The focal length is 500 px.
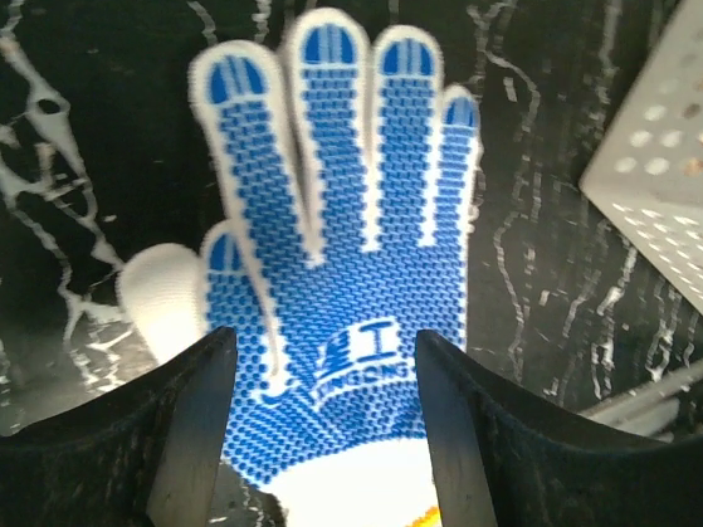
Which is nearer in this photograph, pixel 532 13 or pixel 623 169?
pixel 532 13

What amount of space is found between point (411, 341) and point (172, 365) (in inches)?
5.18

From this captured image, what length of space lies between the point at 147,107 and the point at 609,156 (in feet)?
0.734

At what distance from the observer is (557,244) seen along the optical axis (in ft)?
0.895

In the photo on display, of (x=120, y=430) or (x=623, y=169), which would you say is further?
(x=623, y=169)

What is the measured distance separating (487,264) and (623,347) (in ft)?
0.476

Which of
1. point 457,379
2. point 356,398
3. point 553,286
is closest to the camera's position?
point 457,379

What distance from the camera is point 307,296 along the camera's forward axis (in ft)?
0.609

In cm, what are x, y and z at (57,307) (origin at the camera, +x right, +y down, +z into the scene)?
(-9.9, 1.5, 15.9)

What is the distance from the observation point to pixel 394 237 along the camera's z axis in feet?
0.663

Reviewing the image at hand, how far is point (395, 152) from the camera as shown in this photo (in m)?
0.194

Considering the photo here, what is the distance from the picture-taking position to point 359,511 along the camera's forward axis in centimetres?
21.3

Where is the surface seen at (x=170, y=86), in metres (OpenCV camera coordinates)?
(-0.060, -0.059, 0.161)

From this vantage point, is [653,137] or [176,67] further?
[653,137]

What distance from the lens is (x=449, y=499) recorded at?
105mm

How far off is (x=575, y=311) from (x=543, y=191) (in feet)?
0.266

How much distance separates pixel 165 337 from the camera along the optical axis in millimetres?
175

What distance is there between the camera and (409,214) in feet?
0.666

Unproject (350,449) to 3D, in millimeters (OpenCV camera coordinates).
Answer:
(-1, 80, 210)

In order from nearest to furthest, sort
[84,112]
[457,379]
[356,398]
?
[457,379] → [84,112] → [356,398]

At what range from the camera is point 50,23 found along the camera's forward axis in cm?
14.2

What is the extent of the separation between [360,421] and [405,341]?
40 millimetres

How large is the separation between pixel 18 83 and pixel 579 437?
16.8cm
